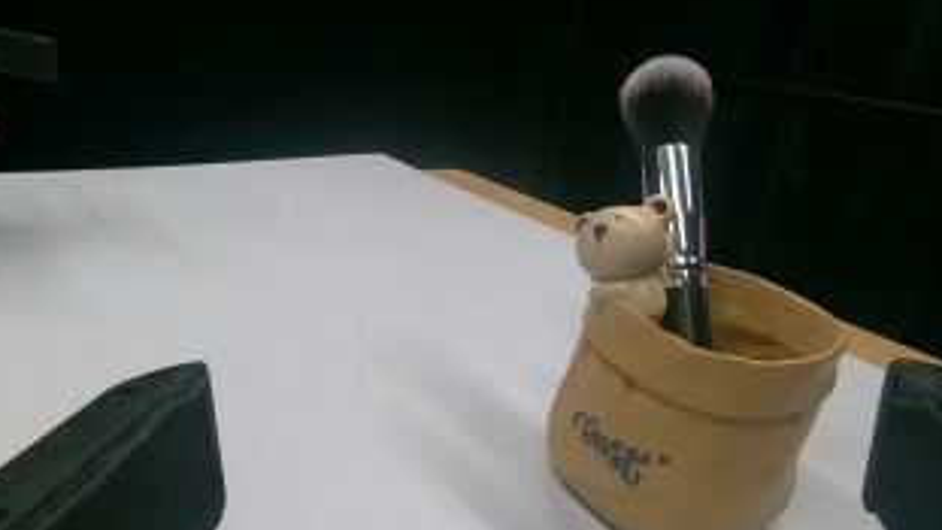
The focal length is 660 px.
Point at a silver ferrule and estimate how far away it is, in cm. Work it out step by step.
Pixel: (670, 165)
Edges: (670, 143), (678, 285)
Apparent size = √((678 − 670)² + (285 − 143)²) = 142 px
True size ≈ 5.0 cm
Distance = focal length × true size / apparent size = 660 × 5.0 / 142 = 23.2 cm
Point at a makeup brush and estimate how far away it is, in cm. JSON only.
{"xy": [667, 92], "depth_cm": 22.5}
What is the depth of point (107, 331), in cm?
31.4
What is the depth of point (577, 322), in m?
0.376
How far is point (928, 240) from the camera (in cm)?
166.6
